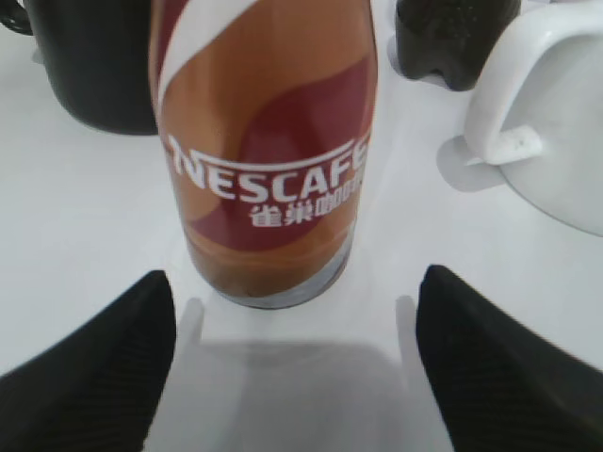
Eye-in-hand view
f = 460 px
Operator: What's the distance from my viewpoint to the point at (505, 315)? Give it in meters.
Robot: I'd say 0.094 m.
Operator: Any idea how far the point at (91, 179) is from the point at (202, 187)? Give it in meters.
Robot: About 0.098 m apart.
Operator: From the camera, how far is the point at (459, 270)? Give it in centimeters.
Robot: I'd estimate 16.3 cm.
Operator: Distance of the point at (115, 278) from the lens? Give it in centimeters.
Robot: Its depth is about 15.5 cm.
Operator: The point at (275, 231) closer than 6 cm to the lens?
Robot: No
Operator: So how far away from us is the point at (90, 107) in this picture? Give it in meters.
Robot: I'd say 0.202 m.
